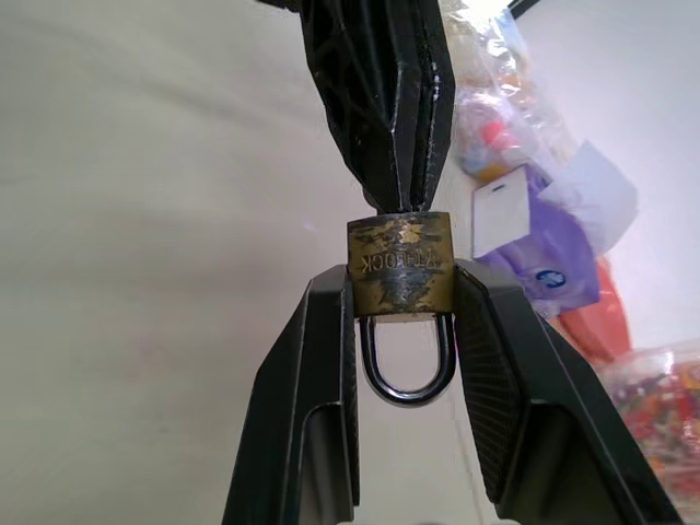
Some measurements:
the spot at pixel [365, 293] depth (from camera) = 9.3 cm
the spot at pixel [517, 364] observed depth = 6.2 cm
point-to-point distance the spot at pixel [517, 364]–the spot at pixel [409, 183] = 4.8 cm
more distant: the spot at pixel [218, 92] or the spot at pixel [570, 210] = The spot at pixel [570, 210]
